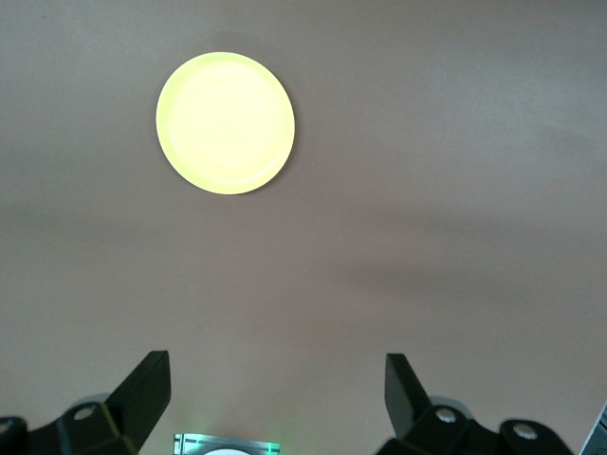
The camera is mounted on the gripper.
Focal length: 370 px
<question>In this picture, how far from the camera is the yellow plate?</question>
<answer>507 mm.</answer>
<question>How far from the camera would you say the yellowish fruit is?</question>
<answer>Not in view.</answer>
<question>How far does the camera sit from the spot at pixel [111, 179]?</question>
<answer>528 mm.</answer>
<question>I'd like to know the distance between the spot at pixel [450, 121] and the spot at pixel [226, 79].</question>
<answer>316 mm.</answer>
